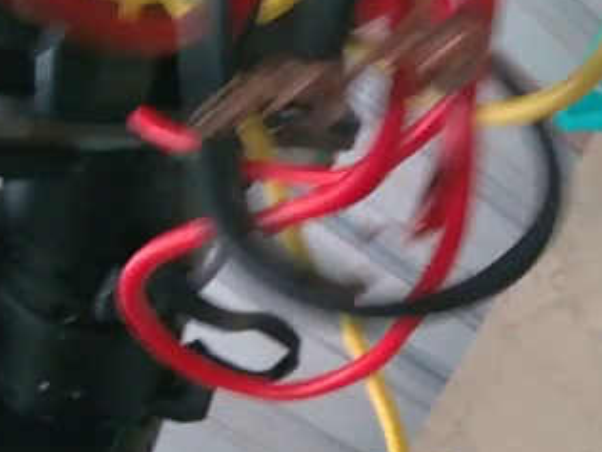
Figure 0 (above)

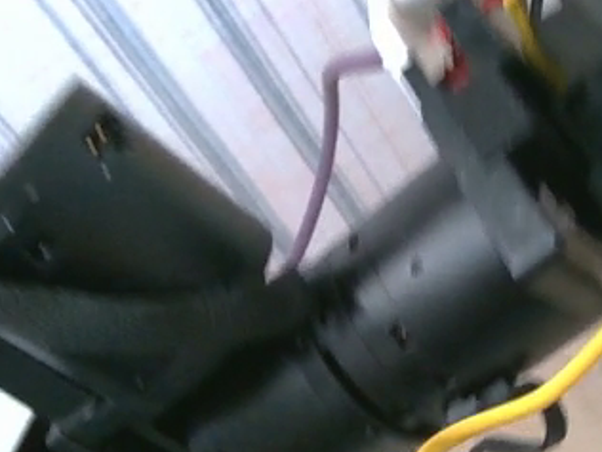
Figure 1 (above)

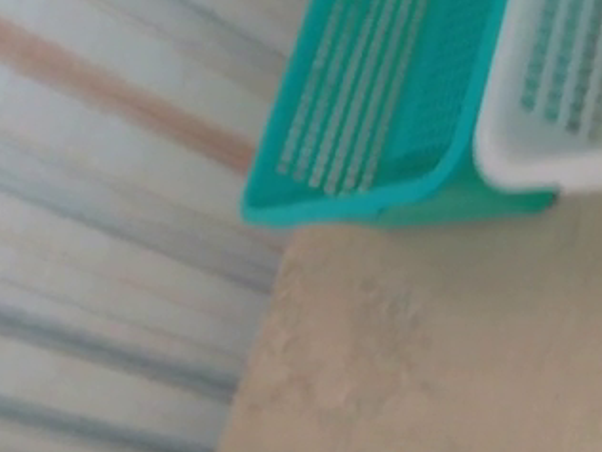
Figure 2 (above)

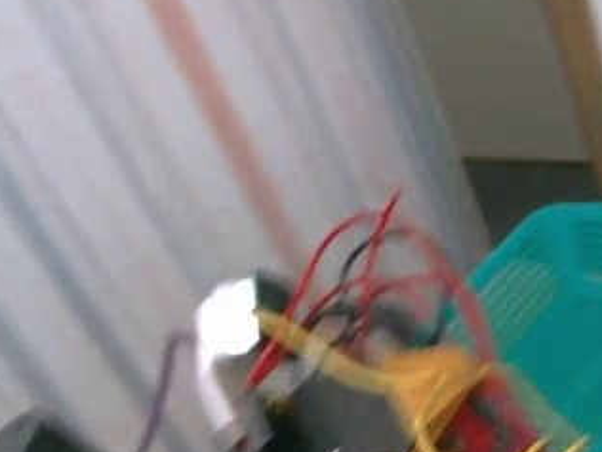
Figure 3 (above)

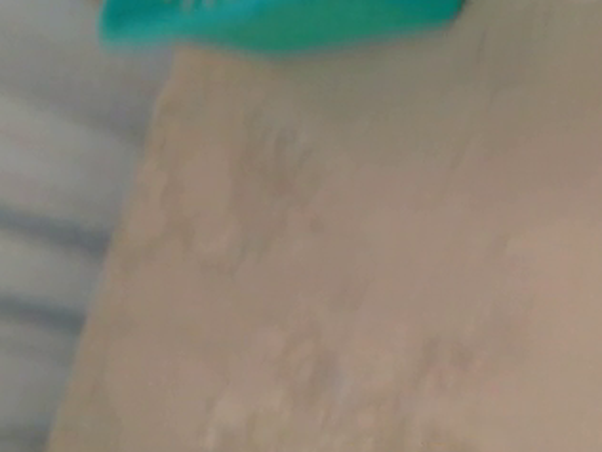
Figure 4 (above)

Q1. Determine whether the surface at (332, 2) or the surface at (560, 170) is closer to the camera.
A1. The surface at (560, 170)

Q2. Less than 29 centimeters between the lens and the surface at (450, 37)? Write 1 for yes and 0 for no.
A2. 0

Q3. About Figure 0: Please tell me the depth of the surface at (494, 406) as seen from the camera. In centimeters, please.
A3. 60.4 centimeters

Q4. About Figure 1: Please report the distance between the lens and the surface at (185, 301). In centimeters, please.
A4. 16.3 centimeters

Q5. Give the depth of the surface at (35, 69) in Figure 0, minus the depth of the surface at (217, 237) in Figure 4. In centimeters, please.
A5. -37.4 centimeters

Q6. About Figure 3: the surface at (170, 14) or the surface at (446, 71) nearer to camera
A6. The surface at (170, 14)

